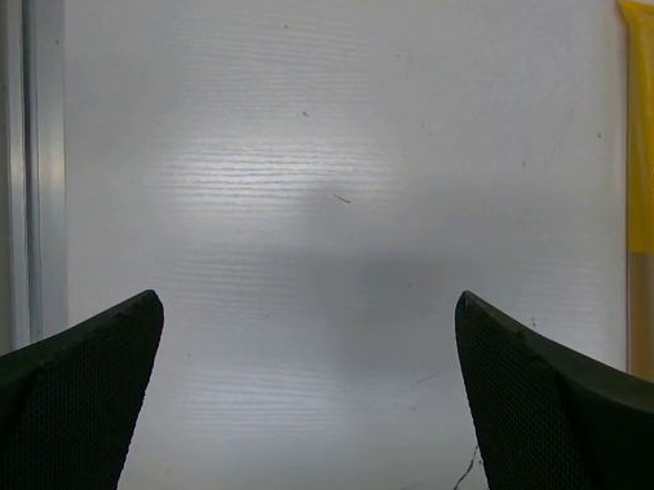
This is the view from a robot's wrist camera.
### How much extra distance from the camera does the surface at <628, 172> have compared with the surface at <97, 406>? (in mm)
208 mm

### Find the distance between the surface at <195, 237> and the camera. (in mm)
319 mm

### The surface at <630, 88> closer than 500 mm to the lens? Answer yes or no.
yes

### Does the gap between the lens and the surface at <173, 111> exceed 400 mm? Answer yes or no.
no

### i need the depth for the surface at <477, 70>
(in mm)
311 mm

